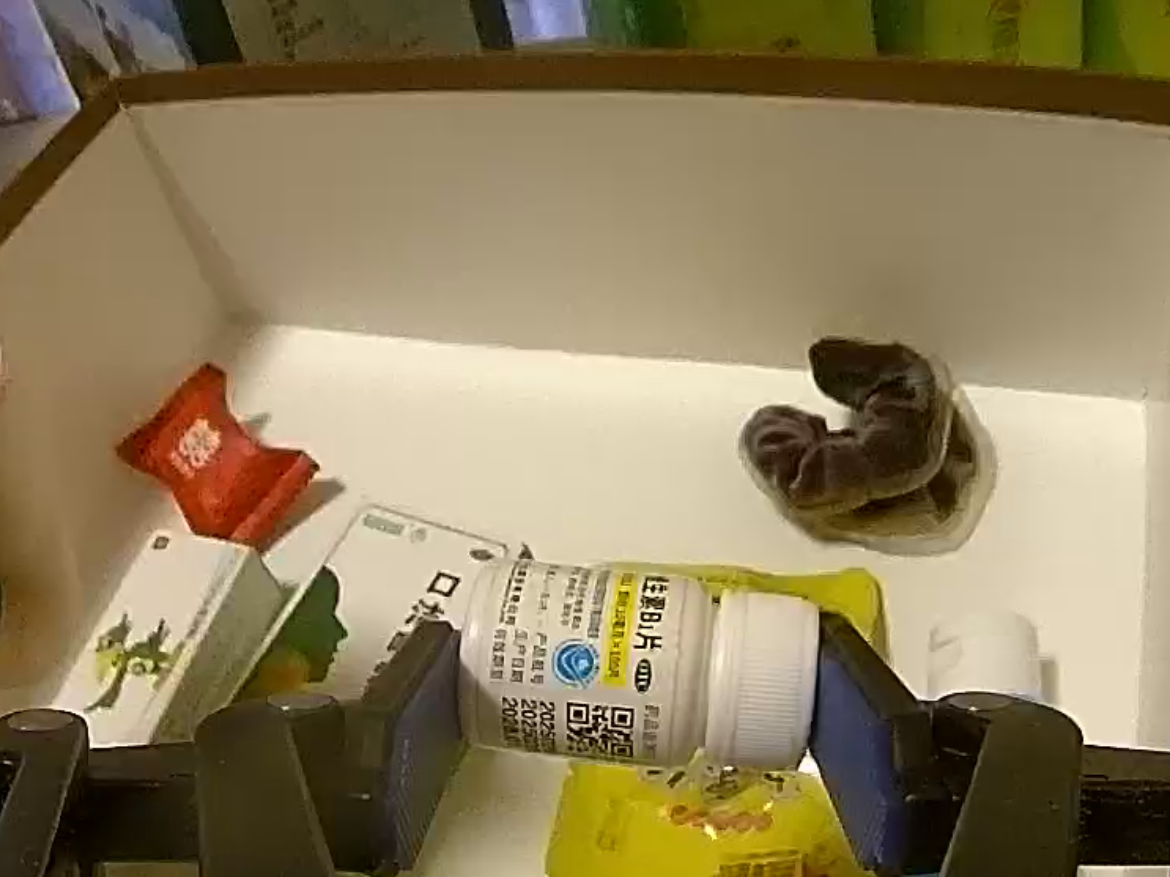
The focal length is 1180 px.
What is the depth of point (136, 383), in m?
0.390
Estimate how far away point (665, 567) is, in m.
0.325
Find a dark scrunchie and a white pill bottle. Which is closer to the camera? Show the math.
Dark scrunchie: pixel (860, 446), depth ≈ 30.9 cm
White pill bottle: pixel (640, 662), depth ≈ 13.2 cm
Depths: 13.2 < 30.9
Closer: white pill bottle
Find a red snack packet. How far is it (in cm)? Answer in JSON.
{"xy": [214, 457], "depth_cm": 36.0}
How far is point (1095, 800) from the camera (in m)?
0.082
